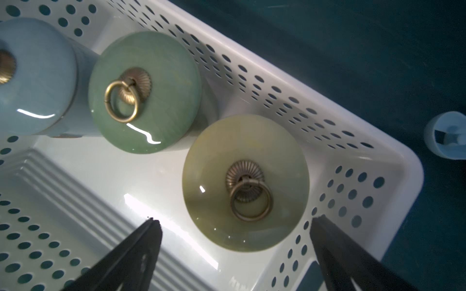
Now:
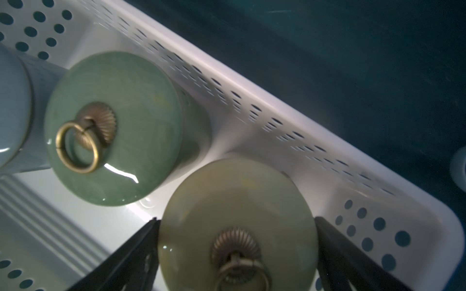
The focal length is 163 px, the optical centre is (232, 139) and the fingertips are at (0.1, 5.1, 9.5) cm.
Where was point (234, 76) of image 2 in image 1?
[242, 50]
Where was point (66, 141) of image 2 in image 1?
[111, 97]
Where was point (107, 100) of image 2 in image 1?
[144, 66]
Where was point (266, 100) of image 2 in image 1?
[268, 69]
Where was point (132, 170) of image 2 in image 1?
[162, 121]
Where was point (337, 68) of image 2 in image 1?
[330, 56]
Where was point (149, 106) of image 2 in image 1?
[176, 71]
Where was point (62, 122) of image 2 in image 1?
[110, 81]
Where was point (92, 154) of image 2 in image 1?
[132, 107]
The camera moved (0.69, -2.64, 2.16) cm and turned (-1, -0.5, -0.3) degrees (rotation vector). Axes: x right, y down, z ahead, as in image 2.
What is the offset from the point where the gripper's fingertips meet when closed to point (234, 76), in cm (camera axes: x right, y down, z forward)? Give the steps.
In image 1: (242, 50)
Lens distortion: small, but non-square pixels can throw off triangulation
Depth: about 8.3 cm
Right of the camera: about 0.1 cm
Down from the camera: about -3.0 cm
From the fingertips = (right, down, depth) - fingertips = (0.1, -3.0, 8.3) - (0.1, 5.1, 9.5) = (0.0, -8.1, -1.2) cm
Is that point where the fingertips would close? no
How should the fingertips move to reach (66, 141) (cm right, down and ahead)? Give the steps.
In image 1: (111, 97)
Lens distortion: small
Corrected for the turn = (111, 97) rotated by (1, 0.5, 0.3) degrees = (113, 94)
Parallax in x = 113 - 66 = 47 px
Pixels from centre = 113 - 232 = -119 px
Depth = (focal length * move right - pixels from centre * move ahead) / parallax = (163 * 0.69 - (-119) * 2.16) / 47 = (112.47 - (-257.04)) / 47 = 369.51 / 47 = 7.9 cm
Right of the camera = (x - centre x) * depth / focal length = (66 - 232) * 7.9 / 163 = -8.0 cm
Down from the camera = (y - centre y) * depth / focal length = (141 - 139) * 7.9 / 163 = 0.1 cm
From the fingertips = (right, down, depth) - fingertips = (-8.0, 0.1, 7.9) - (0.1, 5.1, 9.5) = (-8.1, -5.0, -1.6) cm
Is that point where the fingertips would close? no
